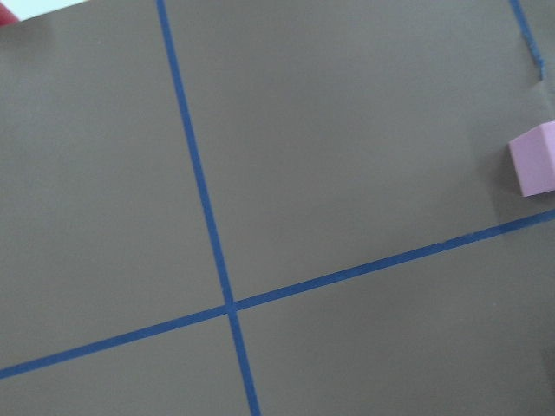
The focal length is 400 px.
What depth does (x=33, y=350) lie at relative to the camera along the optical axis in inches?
15.95

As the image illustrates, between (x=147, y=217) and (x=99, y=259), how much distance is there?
0.213ft

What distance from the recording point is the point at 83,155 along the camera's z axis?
42.6 centimetres

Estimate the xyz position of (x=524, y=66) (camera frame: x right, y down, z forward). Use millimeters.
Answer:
(256, -150, 417)

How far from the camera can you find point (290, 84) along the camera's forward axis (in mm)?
426

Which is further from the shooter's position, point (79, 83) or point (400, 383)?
point (79, 83)

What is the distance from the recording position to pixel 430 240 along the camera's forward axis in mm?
403

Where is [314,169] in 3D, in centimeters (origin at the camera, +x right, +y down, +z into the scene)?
(3.7, -4.2, 41.5)

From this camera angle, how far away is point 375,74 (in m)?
0.424

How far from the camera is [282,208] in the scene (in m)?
0.412

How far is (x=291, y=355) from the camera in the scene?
396 mm

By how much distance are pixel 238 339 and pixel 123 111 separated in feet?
0.873

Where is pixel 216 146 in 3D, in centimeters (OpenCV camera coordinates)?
(-6.4, -6.7, 42.1)

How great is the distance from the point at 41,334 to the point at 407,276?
37.3cm

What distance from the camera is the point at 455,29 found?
424mm

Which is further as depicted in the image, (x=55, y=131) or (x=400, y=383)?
(x=55, y=131)

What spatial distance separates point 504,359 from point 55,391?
442 millimetres

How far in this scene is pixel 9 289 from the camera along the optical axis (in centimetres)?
41.3

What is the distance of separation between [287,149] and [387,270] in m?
0.159

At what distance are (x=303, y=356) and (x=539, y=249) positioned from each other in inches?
10.08
